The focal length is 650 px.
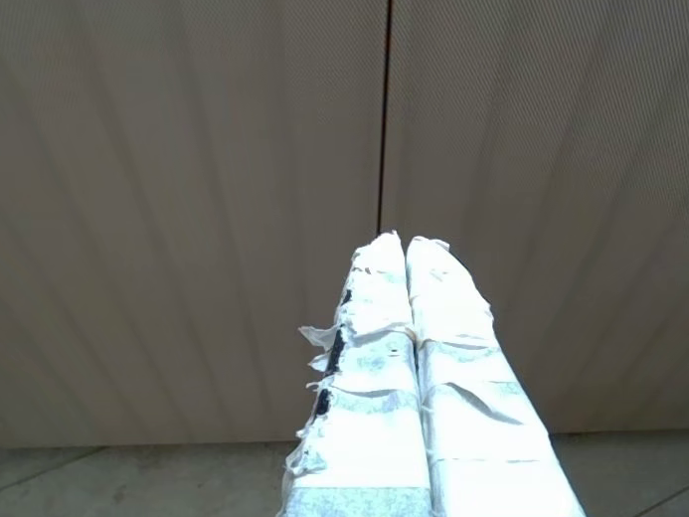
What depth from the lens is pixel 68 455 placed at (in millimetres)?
784

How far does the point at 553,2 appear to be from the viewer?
0.30m

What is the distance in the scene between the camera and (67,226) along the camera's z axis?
41.8 cm

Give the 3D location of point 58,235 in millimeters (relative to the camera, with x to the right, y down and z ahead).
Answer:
(-187, -15, 426)

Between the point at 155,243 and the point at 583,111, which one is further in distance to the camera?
the point at 155,243

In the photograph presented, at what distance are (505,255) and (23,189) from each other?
12.39 inches

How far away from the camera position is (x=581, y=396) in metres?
0.66

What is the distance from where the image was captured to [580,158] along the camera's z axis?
380mm

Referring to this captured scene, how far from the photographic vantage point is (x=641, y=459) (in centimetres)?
77.0

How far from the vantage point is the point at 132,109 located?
34.4cm

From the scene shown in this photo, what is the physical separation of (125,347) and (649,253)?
0.42 m

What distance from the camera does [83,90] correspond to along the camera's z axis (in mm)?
335

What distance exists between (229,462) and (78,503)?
0.593 feet

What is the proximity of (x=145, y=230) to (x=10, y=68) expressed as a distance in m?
0.13

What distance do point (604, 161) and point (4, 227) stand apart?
1.233 ft

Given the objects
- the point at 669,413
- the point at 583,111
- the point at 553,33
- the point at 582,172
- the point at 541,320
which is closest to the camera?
the point at 553,33

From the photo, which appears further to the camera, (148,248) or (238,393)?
(238,393)

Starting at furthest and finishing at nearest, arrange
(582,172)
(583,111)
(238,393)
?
(238,393) → (582,172) → (583,111)

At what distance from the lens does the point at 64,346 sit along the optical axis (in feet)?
1.77

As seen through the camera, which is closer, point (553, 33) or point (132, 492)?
point (553, 33)

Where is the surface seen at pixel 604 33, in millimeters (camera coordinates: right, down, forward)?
(124, -107, 314)

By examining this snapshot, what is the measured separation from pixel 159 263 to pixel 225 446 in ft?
1.35

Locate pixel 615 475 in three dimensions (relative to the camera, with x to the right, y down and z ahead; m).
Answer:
(0.327, 0.262, 0.758)
